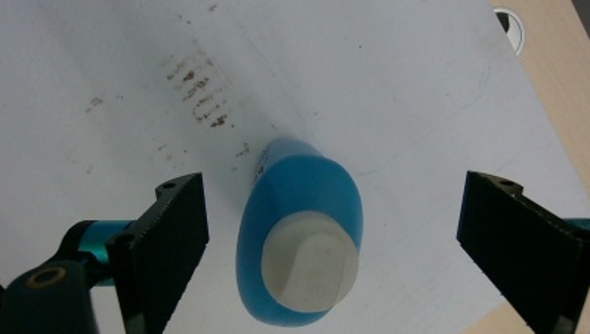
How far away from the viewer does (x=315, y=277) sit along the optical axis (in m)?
0.105

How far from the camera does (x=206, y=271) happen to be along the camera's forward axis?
0.298 metres

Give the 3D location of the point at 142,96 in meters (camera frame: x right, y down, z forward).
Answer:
(-0.130, -0.060, 0.276)

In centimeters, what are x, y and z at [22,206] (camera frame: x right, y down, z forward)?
(-23.4, 3.4, 27.7)

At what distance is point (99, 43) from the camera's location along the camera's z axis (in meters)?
0.268

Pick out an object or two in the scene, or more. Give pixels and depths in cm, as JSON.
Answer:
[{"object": "white cap", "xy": [308, 265], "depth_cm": 10.4}]

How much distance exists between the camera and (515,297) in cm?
7.9

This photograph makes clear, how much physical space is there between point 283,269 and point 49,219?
273 millimetres

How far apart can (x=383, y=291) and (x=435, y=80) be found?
0.210m

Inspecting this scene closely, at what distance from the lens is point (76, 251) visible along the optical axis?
2.79 inches

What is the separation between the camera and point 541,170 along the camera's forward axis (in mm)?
317

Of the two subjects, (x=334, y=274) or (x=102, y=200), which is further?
(x=102, y=200)

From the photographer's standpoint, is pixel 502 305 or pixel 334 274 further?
pixel 502 305

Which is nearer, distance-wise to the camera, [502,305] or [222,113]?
[222,113]

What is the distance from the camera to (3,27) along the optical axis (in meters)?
0.261

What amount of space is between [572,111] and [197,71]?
378 mm

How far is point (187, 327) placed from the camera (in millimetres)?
302
